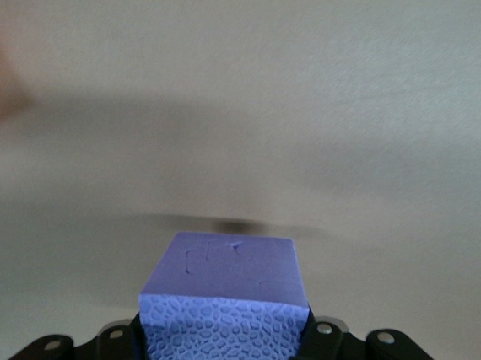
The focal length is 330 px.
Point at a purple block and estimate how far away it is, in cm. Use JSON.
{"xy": [224, 310], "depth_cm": 11.5}
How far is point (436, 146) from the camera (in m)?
0.198
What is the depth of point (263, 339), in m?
0.117
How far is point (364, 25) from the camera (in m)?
0.183
